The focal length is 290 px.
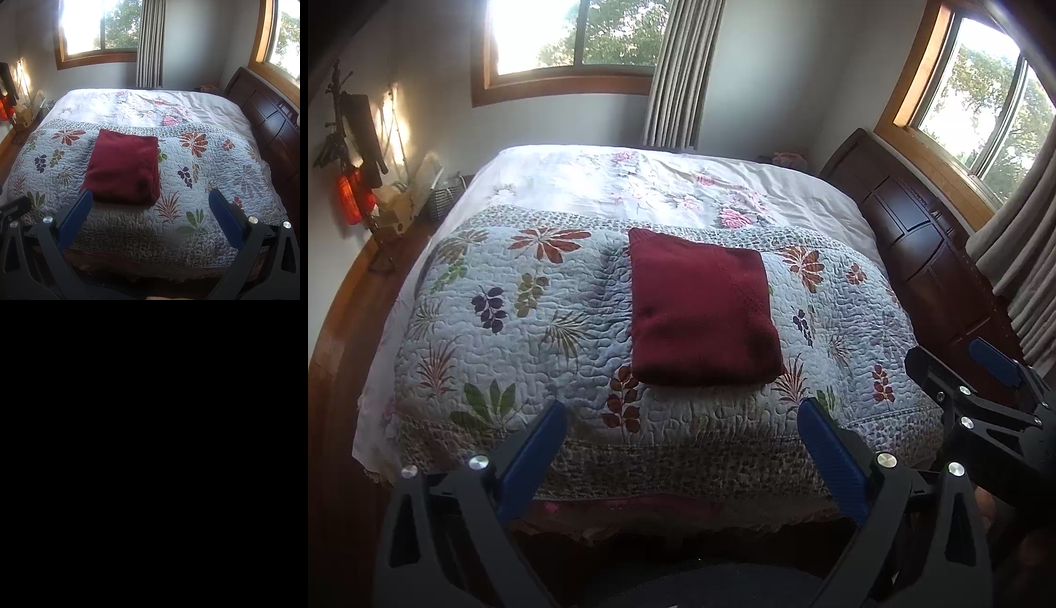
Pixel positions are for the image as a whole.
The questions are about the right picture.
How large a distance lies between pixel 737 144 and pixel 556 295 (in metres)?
1.951

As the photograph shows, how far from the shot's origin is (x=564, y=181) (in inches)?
41.99

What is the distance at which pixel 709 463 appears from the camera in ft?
1.374

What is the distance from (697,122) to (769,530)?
2.175 m

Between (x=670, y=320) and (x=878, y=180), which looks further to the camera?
(x=878, y=180)

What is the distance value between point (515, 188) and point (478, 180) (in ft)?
0.807

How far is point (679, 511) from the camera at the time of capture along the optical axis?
0.496m

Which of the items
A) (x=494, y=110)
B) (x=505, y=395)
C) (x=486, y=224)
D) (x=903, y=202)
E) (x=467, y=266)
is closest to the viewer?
(x=505, y=395)

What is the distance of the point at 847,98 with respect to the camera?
1.327 meters

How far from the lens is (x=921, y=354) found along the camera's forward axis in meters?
0.156

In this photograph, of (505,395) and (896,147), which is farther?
(896,147)

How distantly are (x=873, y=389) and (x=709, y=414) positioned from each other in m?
0.425

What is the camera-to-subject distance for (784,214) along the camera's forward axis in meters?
1.101

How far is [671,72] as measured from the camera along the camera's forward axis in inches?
50.99

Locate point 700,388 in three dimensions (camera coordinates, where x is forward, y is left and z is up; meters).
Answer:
(0.417, -0.027, -0.103)

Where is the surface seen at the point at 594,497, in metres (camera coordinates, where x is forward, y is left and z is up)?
(0.426, 0.157, -0.321)

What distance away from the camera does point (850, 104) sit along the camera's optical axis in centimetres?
130.1
